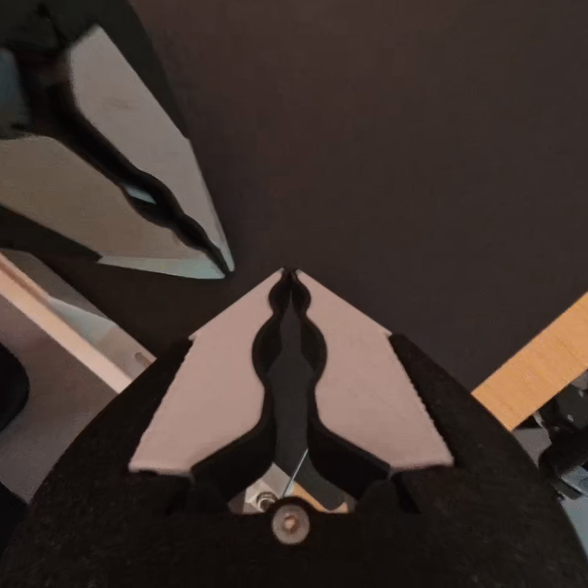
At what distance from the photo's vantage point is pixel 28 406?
36.6 centimetres

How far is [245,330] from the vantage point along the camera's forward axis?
98 mm

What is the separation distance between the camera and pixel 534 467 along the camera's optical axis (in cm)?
6.3

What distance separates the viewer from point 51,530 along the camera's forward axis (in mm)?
52

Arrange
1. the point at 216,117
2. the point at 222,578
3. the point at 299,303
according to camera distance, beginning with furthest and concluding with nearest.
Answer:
1. the point at 216,117
2. the point at 299,303
3. the point at 222,578

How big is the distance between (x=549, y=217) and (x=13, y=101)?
225mm

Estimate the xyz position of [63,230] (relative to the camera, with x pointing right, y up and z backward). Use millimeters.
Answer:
(-74, 20, -109)

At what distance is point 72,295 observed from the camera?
0.174 meters

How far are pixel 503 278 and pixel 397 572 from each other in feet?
0.549

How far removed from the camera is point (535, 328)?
179 mm

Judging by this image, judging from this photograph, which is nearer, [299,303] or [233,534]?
[233,534]

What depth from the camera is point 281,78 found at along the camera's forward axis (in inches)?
6.50

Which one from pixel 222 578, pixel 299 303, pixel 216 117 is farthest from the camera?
pixel 216 117

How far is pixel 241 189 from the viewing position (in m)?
0.172

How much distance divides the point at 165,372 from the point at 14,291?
0.127 meters

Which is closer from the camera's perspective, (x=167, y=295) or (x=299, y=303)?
(x=299, y=303)

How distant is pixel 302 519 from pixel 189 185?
0.411 feet

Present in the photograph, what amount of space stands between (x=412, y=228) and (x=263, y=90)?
0.099 metres

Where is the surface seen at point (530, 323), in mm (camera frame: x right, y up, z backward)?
(124, -16, -178)

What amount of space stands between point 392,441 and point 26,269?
18.3cm

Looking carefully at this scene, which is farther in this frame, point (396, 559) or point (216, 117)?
point (216, 117)

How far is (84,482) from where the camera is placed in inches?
2.33

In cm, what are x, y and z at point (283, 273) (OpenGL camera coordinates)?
(-0.4, 0.8, -13.7)
